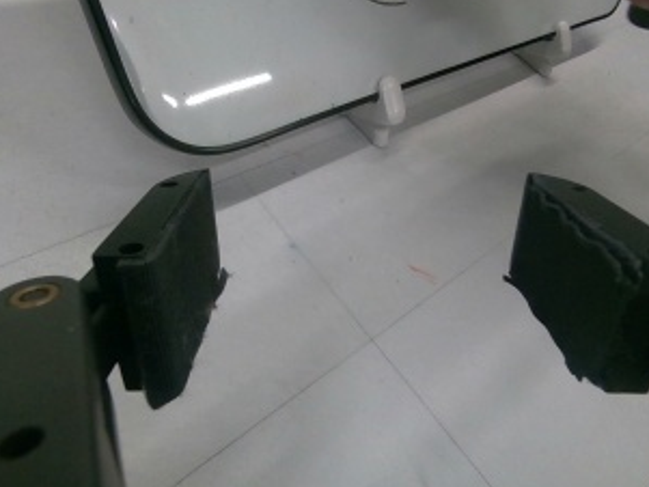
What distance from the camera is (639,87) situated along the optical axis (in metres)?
0.363

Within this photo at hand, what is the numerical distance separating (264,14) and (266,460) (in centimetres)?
15.8

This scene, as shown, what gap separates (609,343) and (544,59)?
0.301 m

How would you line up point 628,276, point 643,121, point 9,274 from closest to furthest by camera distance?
point 628,276, point 9,274, point 643,121

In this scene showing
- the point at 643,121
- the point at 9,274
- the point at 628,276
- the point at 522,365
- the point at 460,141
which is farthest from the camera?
the point at 643,121

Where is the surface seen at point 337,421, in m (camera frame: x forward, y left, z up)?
(0.158, -0.005, -0.060)

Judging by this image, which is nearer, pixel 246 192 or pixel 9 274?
pixel 9 274

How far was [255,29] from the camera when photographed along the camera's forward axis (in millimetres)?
177

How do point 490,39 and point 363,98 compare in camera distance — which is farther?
point 490,39

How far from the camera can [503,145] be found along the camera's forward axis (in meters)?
0.271

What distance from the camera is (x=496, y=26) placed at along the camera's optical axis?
267mm

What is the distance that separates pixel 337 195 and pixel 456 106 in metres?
0.114

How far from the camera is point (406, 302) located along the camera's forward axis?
0.192 meters

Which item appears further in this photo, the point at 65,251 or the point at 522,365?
the point at 522,365

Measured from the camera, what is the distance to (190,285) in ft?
0.311

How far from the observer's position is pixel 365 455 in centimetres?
15.3

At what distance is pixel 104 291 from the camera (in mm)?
80

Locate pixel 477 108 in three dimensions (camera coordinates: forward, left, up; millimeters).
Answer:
(285, -94, 83)

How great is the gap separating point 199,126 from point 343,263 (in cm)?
7.8

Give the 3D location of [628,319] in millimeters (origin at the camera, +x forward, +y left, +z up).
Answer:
(76, -51, -13)

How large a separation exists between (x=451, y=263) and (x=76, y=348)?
17.2cm

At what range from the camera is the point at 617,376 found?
0.081m

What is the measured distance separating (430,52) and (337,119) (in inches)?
2.27
